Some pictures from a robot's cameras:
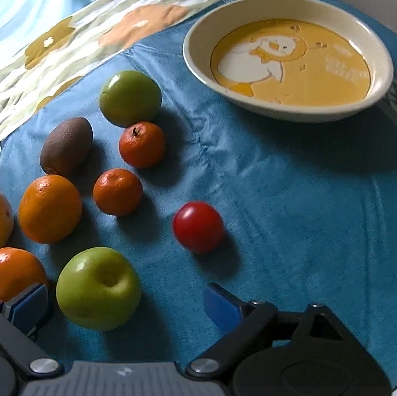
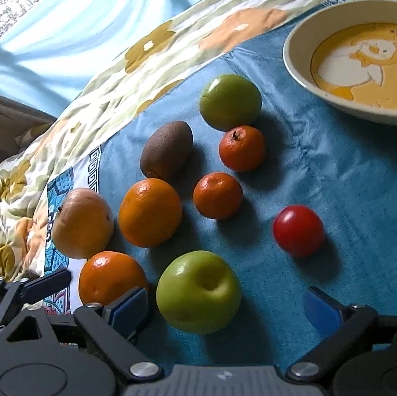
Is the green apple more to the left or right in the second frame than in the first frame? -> right
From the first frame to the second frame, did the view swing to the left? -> yes
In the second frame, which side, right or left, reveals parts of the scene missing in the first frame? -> left
